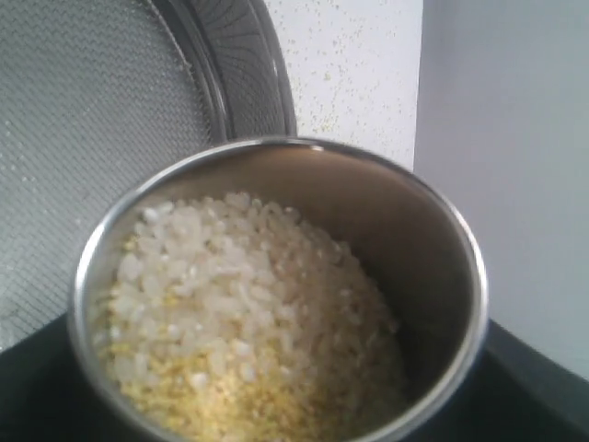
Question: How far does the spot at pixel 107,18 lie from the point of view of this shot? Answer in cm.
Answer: About 19 cm.

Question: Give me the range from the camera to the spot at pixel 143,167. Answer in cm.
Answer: About 20 cm.

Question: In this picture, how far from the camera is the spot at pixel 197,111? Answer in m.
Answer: About 0.23 m.

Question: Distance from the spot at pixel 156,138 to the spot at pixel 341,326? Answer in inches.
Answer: About 6 in.

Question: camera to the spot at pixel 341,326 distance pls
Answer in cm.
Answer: About 10 cm.

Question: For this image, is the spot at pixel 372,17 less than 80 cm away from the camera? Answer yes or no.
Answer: Yes.

